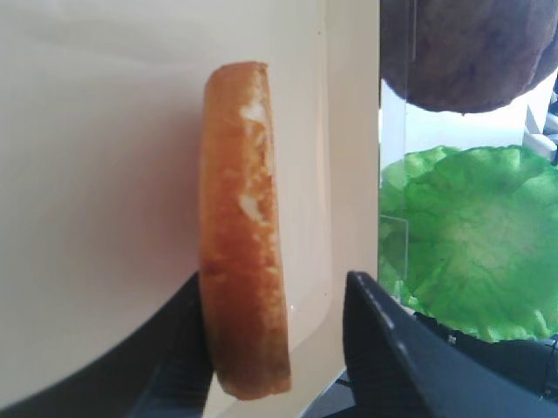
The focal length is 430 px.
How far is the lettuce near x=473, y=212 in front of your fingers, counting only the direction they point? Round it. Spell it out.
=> twelve centimetres
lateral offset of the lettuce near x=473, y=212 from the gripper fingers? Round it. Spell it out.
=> eleven centimetres right
